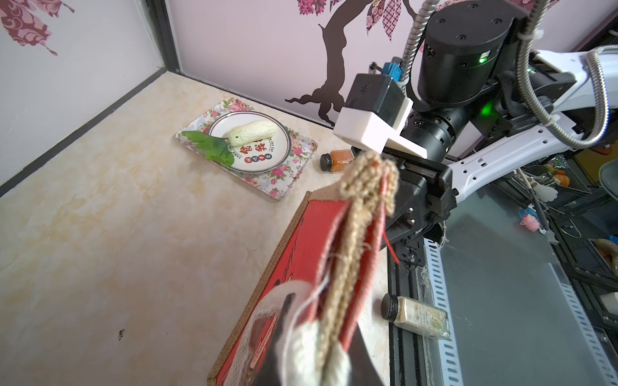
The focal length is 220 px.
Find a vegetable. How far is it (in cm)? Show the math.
Position in the image: (213, 146)
Endpoints: (187, 138), (233, 156)
Apparent size = √((233 − 187)² + (156 − 138)²) = 49 px
Real size ≈ 10.8 cm
Distance from the camera = focal length × real size ÷ apparent size = 220 × 10.8 ÷ 49 = 48.5 cm
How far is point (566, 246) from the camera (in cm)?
65.0
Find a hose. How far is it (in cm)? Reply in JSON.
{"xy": [526, 36], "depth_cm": 16.7}
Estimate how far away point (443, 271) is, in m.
0.490
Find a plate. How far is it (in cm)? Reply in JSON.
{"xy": [258, 157], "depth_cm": 53.2}
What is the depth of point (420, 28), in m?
0.158
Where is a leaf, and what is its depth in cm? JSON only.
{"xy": [391, 26], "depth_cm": 53.2}
